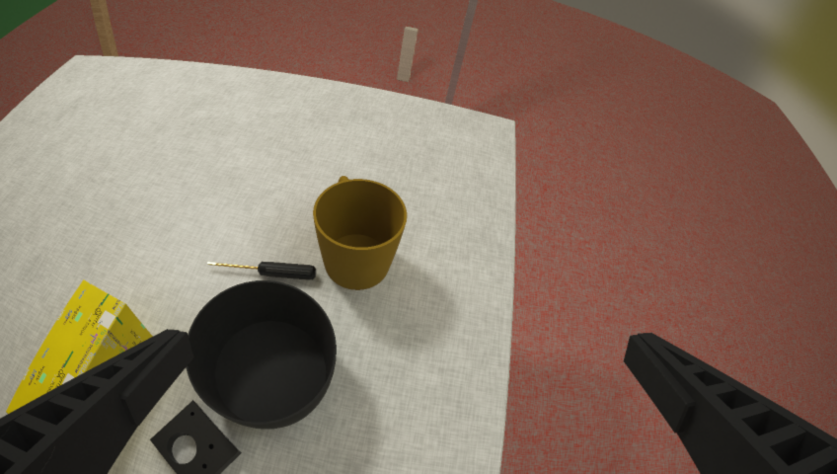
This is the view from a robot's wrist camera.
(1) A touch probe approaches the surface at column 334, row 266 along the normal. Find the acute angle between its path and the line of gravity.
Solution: 83 degrees
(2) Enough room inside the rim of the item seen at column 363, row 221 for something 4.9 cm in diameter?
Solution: yep
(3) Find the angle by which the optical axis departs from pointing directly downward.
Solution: 39 degrees
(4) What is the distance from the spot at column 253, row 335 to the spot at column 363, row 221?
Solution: 17.3 cm
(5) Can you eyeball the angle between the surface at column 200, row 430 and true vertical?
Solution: 90 degrees
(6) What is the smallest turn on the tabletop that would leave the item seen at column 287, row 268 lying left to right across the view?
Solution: 2 degrees
